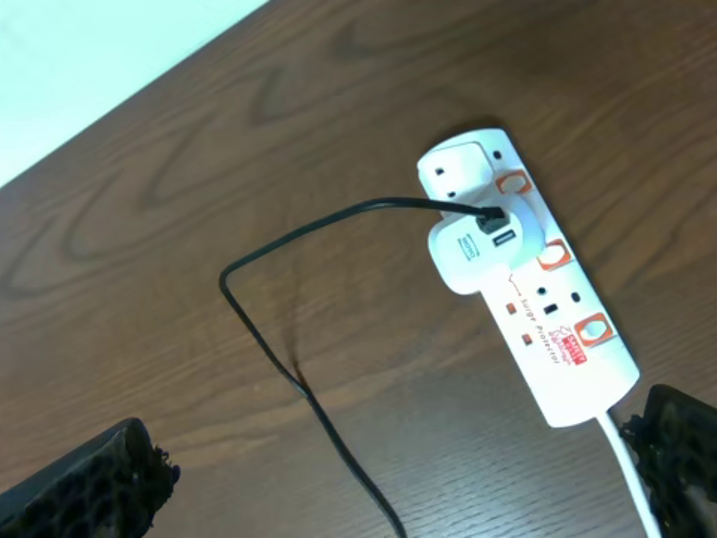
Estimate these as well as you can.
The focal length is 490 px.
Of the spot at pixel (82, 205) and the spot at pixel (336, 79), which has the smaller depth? spot at pixel (336, 79)
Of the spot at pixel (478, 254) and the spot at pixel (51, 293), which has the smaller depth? spot at pixel (478, 254)
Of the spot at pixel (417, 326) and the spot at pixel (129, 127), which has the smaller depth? spot at pixel (417, 326)
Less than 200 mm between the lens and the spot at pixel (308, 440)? no
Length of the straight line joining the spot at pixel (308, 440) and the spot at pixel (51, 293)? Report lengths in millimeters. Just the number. 310
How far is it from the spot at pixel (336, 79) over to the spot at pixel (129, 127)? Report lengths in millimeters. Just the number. 219
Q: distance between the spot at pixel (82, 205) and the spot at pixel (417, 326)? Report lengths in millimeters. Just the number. 360
